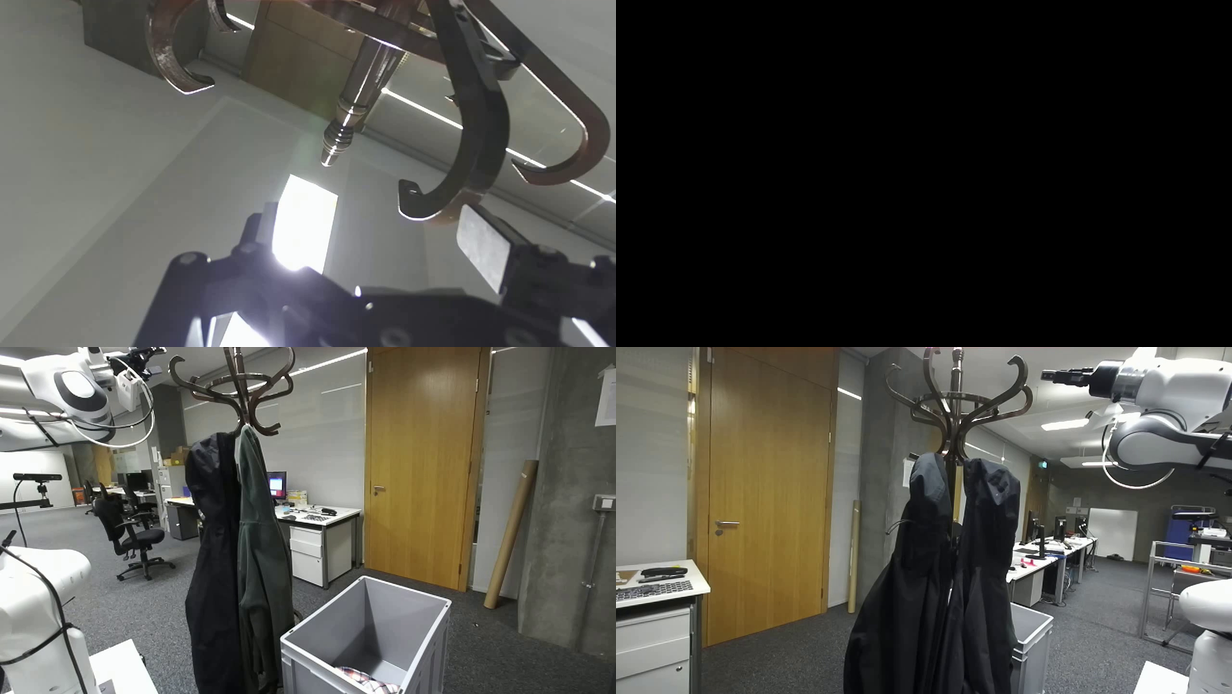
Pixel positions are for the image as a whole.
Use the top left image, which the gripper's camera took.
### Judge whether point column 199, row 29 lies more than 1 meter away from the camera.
Yes.

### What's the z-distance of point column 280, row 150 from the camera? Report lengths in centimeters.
Approx. 141.8 centimeters.

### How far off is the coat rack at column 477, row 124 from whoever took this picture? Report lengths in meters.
Approx. 0.190 meters.

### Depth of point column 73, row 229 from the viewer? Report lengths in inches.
Approx. 51.2 inches.

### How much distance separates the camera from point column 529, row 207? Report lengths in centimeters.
Approx. 286.4 centimeters.

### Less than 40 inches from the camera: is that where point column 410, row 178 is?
No.

